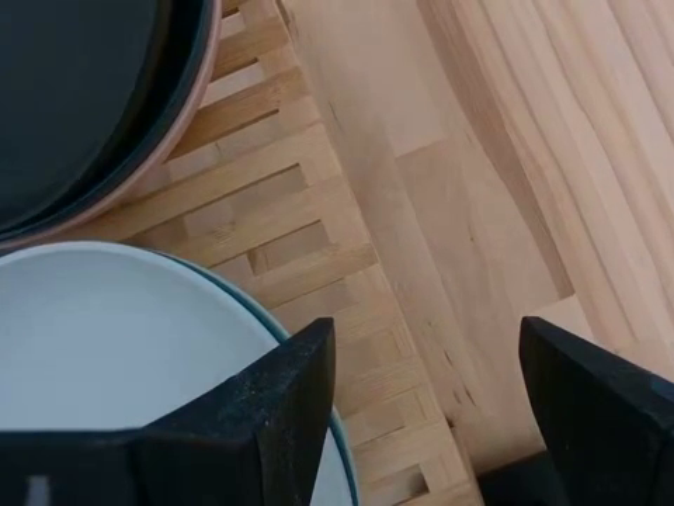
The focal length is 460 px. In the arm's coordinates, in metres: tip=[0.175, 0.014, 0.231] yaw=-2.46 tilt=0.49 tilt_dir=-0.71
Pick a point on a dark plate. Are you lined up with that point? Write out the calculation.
Dark plate: at (48, 58)
Spot straight below the gripper: (434, 321)
Error right in the image ≈ -0.155 m
Error up in the image ≈ 0.107 m
Image right, in the arm's axes = (cos(yaw), sin(yaw)) = (cos(-2.46), sin(-2.46)) = (-0.777, -0.630)
Image up, in the arm's axes = (-sin(yaw), cos(yaw)) = (0.630, -0.777)
Move = error right * image right + error up * image up = -0.155 * (-0.777, -0.630) + 0.107 * (0.630, -0.777) = (0.188, 0.015) m
Goal = tip + move = (0.175, 0.014) + (0.188, 0.015) = (0.363, 0.029) m
Length of the move = sqrt(0.188^2 + 0.015^2) = 0.189 m
Lined up (within 0.02 m)? 0.189 >= 0.02, so no
